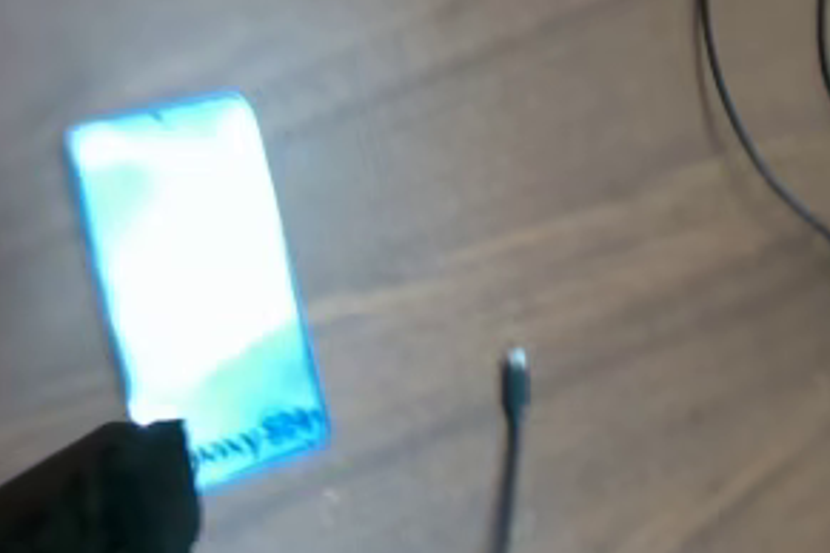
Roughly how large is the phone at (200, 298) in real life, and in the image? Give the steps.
Real size ≈ 15.7 cm
Edges: (155, 108), (241, 471)
Size in the image = √((241 - 155)² + (471 - 108)²) = 373 px
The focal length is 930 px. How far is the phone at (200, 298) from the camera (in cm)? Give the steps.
Depth = focal length × real size / size in the image = 930 × 15.7 / 373 = 39.1 cm
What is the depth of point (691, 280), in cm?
50.9
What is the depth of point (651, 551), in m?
0.475
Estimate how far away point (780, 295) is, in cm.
53.4
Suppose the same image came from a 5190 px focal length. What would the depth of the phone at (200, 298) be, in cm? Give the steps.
Depth = focal length × real size / size in the image = 5190 × 15.7 / 373 = 218.5 cm
